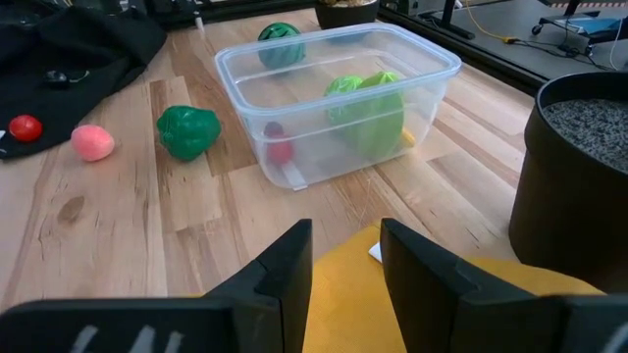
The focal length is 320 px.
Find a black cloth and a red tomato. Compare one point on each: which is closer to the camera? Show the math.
Black cloth: pixel (83, 42), depth ≈ 42.6 cm
Red tomato: pixel (25, 126), depth ≈ 30.6 cm
Compare the depths: 30.6 < 42.6
Closer: red tomato
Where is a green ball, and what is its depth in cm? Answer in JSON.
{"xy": [287, 55], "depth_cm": 29.7}
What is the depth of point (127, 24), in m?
0.454
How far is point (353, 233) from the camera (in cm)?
23.1
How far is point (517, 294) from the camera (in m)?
0.058
